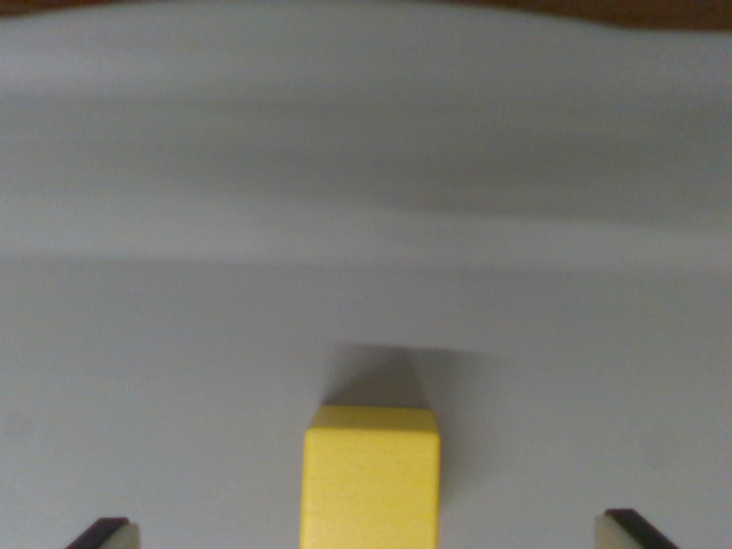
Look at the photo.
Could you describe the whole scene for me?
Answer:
A yellow block sits on a plain grey surface at the bottom of the view, casting a soft shadow behind it. The tips of two gripper fingers show at the lower left and lower right. Paler and darker grey bands cross the upper part, with a strip of brown along the top edge.
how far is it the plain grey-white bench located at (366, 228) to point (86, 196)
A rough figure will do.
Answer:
Approximately 11 cm.
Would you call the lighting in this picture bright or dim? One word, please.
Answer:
Dim
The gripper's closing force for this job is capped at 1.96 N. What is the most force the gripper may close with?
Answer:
1.96 N
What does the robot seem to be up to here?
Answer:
It seems to be lining up its open gripper to pick up an object below it.
